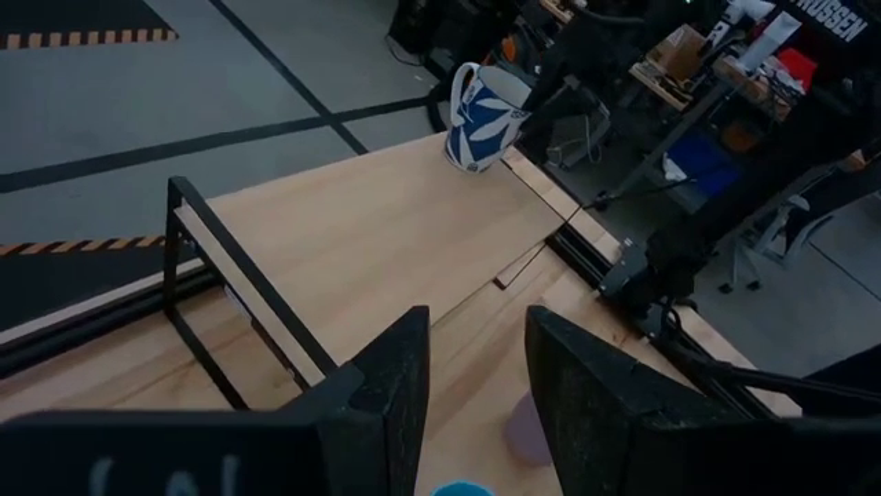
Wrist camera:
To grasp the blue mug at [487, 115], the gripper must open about nine centimetres.
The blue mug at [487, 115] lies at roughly fifty-one centimetres from the camera.
